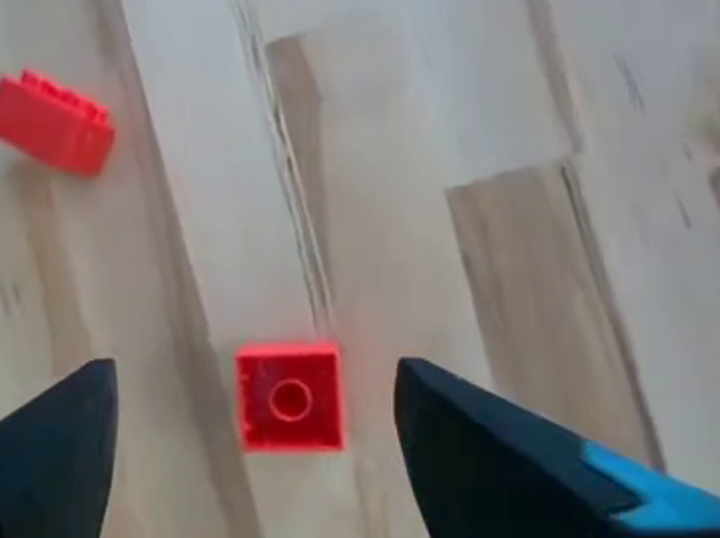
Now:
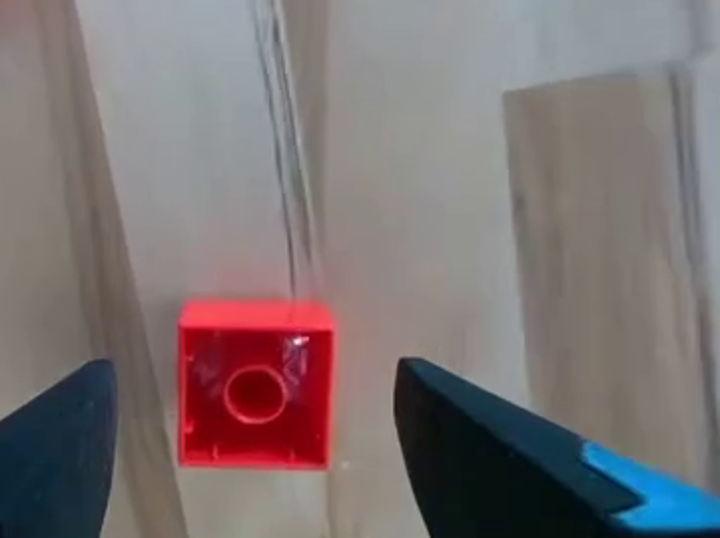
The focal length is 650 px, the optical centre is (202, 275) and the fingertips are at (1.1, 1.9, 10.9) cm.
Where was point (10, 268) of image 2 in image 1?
[128, 330]
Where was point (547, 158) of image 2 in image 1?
[482, 229]
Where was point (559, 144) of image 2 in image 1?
[489, 219]
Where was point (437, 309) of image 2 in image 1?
[419, 337]
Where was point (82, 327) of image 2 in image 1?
[176, 366]
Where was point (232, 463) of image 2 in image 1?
[277, 449]
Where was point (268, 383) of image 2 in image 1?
[299, 392]
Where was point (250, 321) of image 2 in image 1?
[283, 350]
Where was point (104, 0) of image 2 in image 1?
[180, 155]
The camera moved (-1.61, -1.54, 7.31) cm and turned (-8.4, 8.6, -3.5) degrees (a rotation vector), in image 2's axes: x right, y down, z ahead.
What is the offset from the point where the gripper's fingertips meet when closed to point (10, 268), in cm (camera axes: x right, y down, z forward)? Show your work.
Match in image 1: (128, 330)
Lens distortion: small
Corrected for the turn = (128, 330) rotated by (8.4, -8.6, 3.5) degrees = (26, 227)
Parallax in y = 227 - 268 = -41 px
Pixels from centre = 227 - 275 = -48 px
Depth = (focal length · move down - pixels from centre · move ahead) / parallax = (650 · (-1.54) - (-48) · 7.31) / (-41) = (-1001 - (-350.88)) / (-41) = -650.12 / (-41) = 15.9 cm
Right of the camera = (x - centre x) · depth / focal length = (10 - 202) · 15.9 / 650 = -4.7 cm
Down from the camera = (y - centre y) · depth / focal length = (268 - 275) · 15.9 / 650 = -0.2 cm
From the fingertips = (right, down, depth) - fingertips = (-4.7, -0.2, 15.9) - (1.1, 1.9, 10.9) = (-5.8, -2.1, 5.0) cm
Between the fingers? no
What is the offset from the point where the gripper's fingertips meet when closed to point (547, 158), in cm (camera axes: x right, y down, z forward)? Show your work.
Match in image 1: (482, 229)
Lens distortion: small
Corrected for the turn = (482, 229) rotated by (8.4, -8.6, 3.5) degrees = (382, 150)
Parallax in x = 382 - 547 = -165 px
Pixels from centre = 382 - 202 = 180 px
Depth = (focal length · move right - pixels from centre · move ahead) / parallax = (650 · (-1.61) - 180 · 7.31) / (-165) = (-1046.5 - 1315.8) / (-165) = -2362.3 / (-165) = 14.3 cm
Right of the camera = (x - centre x) · depth / focal length = (547 - 202) · 14.3 / 650 = 7.6 cm
Down from the camera = (y - centre y) · depth / focal length = (158 - 275) · 14.3 / 650 = -2.6 cm
From the fingertips = (right, down, depth) - fingertips = (7.6, -2.6, 14.3) - (1.1, 1.9, 10.9) = (6.5, -4.5, 3.4) cm
Between the fingers? no
